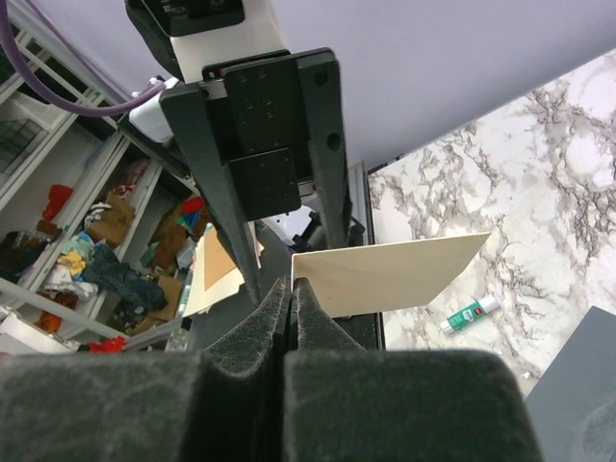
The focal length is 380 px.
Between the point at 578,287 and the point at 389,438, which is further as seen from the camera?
the point at 578,287

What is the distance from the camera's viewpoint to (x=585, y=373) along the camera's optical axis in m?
0.402

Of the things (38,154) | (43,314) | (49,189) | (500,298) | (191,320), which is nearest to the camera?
(500,298)

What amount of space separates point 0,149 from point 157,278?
109.6cm

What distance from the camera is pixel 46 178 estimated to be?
7.824 ft

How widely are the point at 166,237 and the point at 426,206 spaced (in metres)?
2.331

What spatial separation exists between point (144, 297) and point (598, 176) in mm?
2119

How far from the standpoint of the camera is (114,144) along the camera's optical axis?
2.599 metres

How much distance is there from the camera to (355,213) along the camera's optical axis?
79.6 centimetres

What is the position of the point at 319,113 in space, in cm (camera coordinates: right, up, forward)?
(0.4, 6.2, 19.5)

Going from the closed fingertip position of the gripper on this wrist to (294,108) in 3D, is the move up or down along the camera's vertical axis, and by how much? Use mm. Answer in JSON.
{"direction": "up", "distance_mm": 87}

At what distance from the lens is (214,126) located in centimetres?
19.7

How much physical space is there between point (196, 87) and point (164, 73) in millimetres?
615

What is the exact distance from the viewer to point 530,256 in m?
0.512

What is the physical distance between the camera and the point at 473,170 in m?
0.663

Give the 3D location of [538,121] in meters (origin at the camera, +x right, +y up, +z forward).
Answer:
(0.385, 0.190, 0.632)

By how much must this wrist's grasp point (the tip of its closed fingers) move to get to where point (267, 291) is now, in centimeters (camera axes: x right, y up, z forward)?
(-9.0, -10.6, 67.4)

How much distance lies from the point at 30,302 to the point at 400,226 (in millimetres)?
1887

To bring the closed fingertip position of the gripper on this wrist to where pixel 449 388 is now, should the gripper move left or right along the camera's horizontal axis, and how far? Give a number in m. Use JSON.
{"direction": "right", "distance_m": 0.018}

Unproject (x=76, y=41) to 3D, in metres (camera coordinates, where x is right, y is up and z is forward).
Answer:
(-0.424, 0.347, 0.674)

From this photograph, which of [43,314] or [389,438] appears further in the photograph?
[43,314]

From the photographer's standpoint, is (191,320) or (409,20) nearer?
(409,20)

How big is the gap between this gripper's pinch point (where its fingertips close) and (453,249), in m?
0.064

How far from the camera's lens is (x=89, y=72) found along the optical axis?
70.1 centimetres

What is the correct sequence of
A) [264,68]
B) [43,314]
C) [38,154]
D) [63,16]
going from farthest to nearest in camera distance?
[38,154]
[43,314]
[63,16]
[264,68]

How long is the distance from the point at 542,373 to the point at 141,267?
107.89 inches

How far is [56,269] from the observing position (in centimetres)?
194.2
